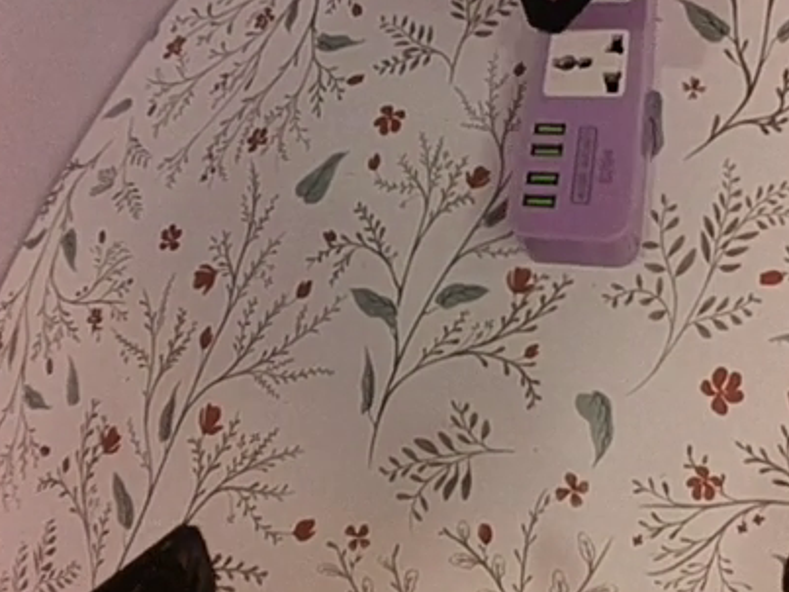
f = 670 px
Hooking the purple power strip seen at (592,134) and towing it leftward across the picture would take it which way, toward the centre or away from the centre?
Toward the centre.
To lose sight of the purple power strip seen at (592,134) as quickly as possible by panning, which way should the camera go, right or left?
Left.
